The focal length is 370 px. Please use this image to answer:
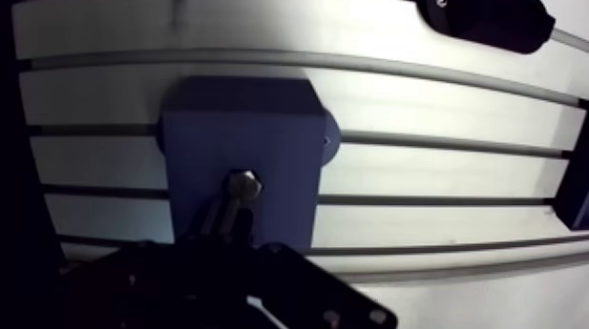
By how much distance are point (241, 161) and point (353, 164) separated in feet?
0.36

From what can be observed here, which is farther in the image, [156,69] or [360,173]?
[360,173]

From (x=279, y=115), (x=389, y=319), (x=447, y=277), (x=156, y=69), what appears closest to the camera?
(x=389, y=319)

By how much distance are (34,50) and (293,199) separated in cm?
20.1

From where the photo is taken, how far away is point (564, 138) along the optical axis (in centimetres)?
25.8

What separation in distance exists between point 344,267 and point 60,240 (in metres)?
0.25

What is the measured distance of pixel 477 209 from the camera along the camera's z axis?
0.28 m

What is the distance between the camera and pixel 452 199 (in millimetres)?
283

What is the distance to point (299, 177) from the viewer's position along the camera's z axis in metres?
0.17

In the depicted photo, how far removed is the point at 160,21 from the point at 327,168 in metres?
0.15

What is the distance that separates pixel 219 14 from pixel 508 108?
8.50 inches

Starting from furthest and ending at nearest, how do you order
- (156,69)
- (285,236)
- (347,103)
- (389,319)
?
(347,103), (156,69), (285,236), (389,319)

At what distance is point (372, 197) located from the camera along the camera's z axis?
0.905 feet

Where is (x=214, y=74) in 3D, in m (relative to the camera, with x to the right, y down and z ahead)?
(-0.049, -0.056, 0.218)

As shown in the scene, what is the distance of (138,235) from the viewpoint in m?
0.27

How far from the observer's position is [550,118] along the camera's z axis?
0.25 m

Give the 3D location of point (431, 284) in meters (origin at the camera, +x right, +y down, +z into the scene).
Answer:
(0.126, 0.109, 0.305)

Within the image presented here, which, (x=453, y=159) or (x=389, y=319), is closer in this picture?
(x=389, y=319)

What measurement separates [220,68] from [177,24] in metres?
0.04

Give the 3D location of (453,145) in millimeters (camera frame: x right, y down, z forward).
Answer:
(121, -15, 260)

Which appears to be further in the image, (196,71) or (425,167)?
(425,167)

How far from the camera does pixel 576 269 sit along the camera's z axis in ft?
1.07

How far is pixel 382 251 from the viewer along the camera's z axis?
0.30 metres
